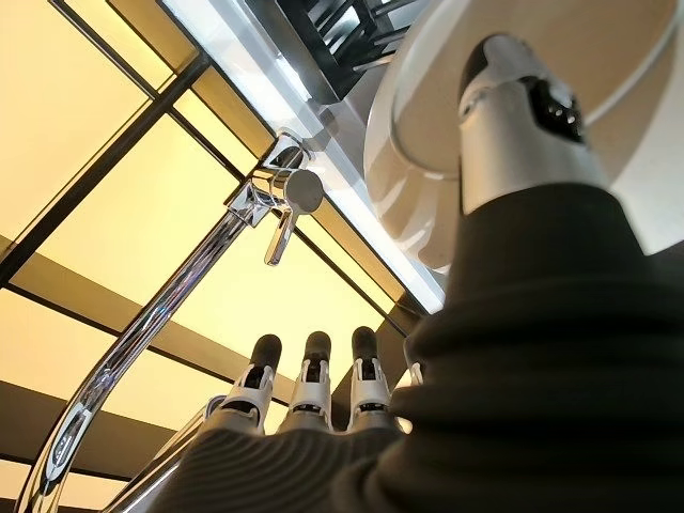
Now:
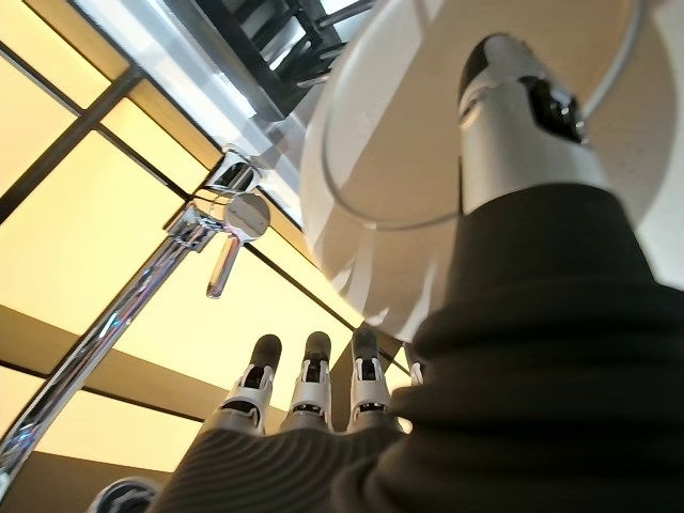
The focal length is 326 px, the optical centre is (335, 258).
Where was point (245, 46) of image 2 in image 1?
[310, 32]
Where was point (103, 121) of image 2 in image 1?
[175, 105]
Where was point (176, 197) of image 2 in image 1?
[233, 178]
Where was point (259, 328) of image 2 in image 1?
[299, 308]
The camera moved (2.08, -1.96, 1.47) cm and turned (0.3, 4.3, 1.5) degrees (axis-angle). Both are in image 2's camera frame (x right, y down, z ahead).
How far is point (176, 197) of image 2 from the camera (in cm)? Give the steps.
Same point in image 1: (233, 178)
Lens distortion: small
Corrected for the turn = (233, 178) rotated by (-0.3, -4.3, -1.5) degrees = (203, 181)
Shift in x = 203 − 176 = 27 px
Pixels from centre = 203 − 335 = -132 px
Depth = (focal length × move right − pixels from centre × move ahead) ÷ shift = (326 × 2.08 − (-132) × 1.47) ÷ 27 = (678.08 − (-194.04)) ÷ 27 = 872.12 ÷ 27 = 32.3 cm
